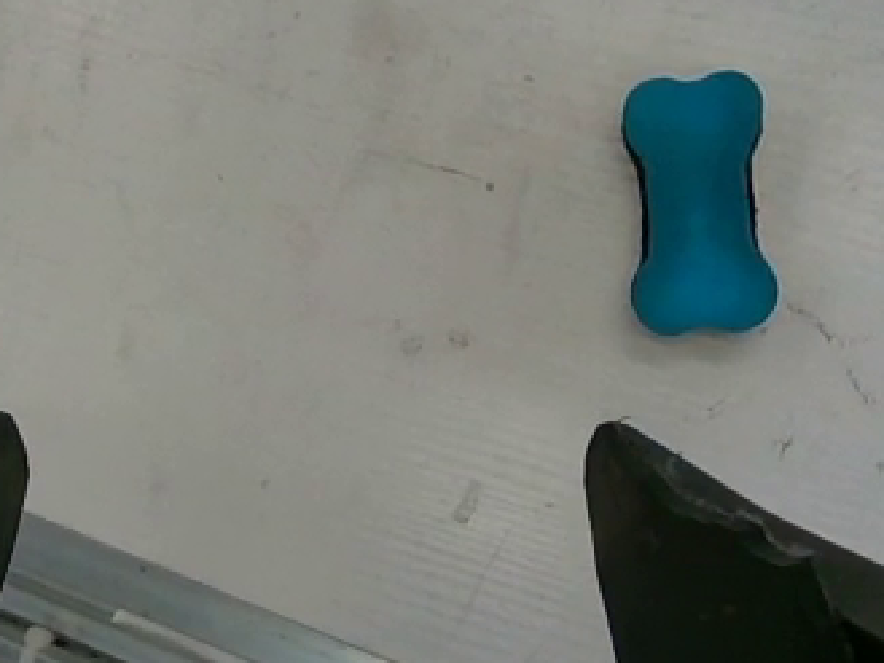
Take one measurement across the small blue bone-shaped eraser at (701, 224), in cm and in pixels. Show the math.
True size ≈ 6.8 cm
Endpoints: (694, 82), (707, 329)
Size in pixels = √((707 - 694)² + (329 - 82)²) = 247 px
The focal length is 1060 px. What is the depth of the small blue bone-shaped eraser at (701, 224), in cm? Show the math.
Distance = focal length × true size / size in pixels = 1060 × 6.8 / 247 = 29.2 cm
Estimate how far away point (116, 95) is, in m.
0.363
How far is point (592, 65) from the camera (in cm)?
31.8
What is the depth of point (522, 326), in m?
0.326
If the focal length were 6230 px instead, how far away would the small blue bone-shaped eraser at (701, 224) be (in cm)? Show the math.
Distance = focal length × true size / size in pixels = 6230 × 6.8 / 247 = 171.5 cm
